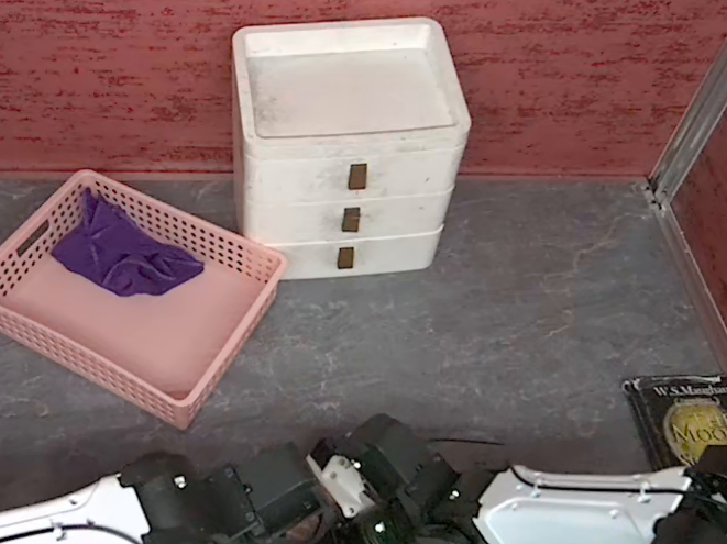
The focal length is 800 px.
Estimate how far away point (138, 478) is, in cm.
54.9
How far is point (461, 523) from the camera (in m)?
0.654
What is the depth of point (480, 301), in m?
1.096
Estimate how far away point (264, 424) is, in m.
0.969
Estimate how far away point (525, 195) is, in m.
1.220
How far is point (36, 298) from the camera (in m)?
1.095
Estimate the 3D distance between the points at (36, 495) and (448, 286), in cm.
60.4
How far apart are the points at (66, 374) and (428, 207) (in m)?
0.511
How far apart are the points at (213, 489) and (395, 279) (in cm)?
58.0
